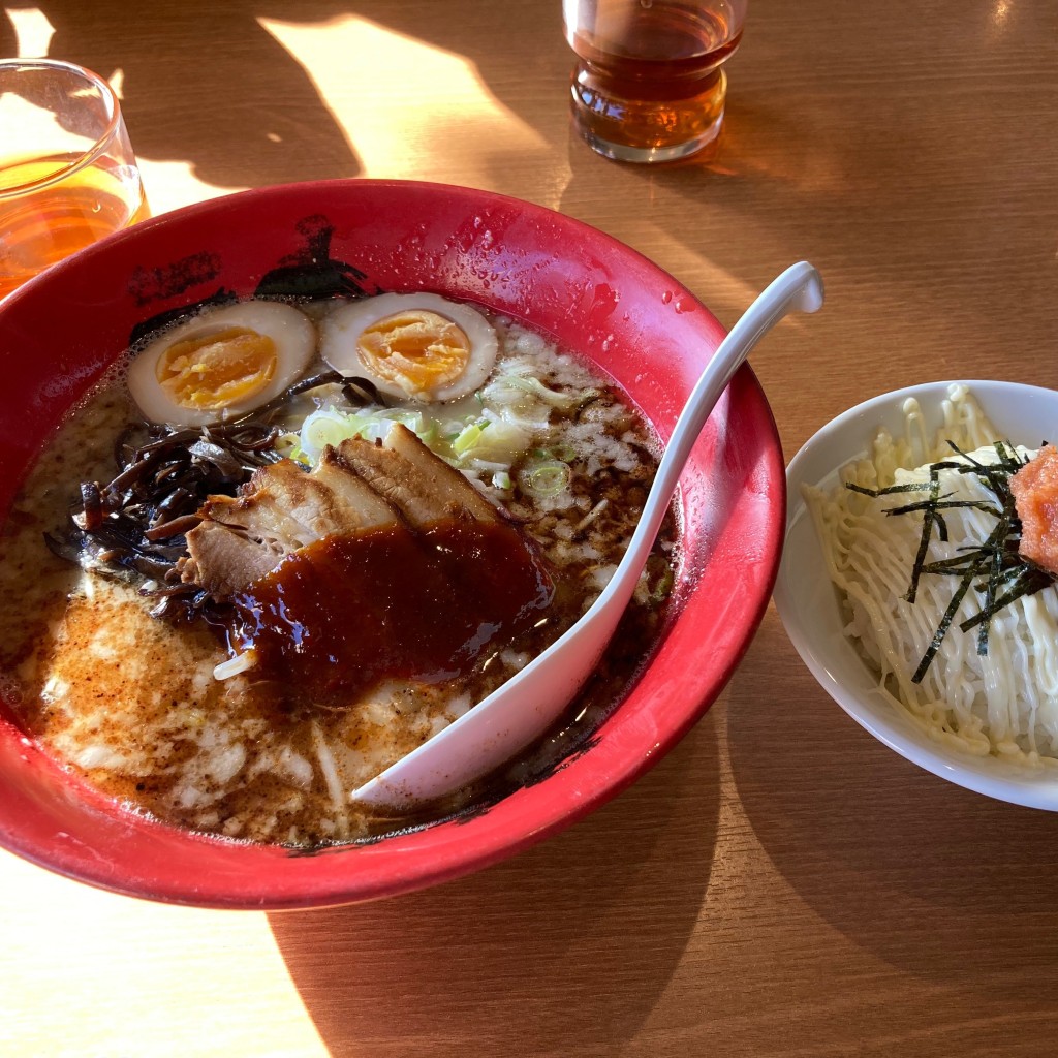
I'm trying to figure out if the egg yolk located at 217,368 or the spoon handle is closer to the camera. Which? Reply in plain English. The spoon handle.
what is distance of the soft boiled egg half located at 221,363 to the camera
[centimeters] Reply in plain English. Depth: 40.3 centimetres.
I'd like the distance from the camera to the point at 362,691. [centimeters] Reply in plain English. Its depth is about 34.2 centimetres.
In this image, is the point at 629,666 over 50 centimetres away from the camera? No.
